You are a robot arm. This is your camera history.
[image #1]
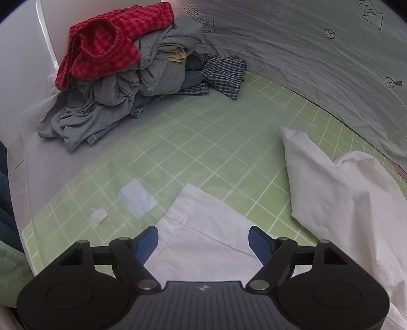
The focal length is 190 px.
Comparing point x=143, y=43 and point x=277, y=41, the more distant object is point x=277, y=41.
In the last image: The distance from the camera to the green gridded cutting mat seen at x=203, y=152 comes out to 32 centimeters.
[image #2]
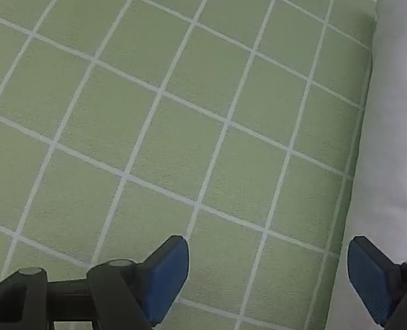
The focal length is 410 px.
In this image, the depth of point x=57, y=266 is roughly 17 centimeters.
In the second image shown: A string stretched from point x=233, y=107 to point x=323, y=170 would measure 6 centimeters.
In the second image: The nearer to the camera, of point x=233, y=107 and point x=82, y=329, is point x=82, y=329.
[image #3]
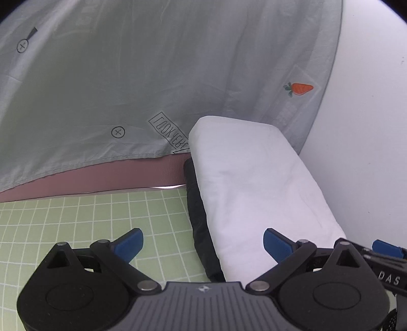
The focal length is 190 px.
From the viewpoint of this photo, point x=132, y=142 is 38 centimeters away.
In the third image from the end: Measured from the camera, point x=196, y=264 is 22 centimeters away.
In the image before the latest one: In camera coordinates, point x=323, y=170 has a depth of 22 centimeters.
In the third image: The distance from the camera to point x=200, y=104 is 38 centimeters.
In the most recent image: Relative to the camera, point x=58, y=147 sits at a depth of 32 centimeters.
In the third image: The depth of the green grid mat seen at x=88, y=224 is 27 centimeters.
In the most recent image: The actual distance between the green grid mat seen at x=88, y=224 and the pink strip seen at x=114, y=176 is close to 14 centimeters.
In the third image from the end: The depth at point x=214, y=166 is 30 centimeters.
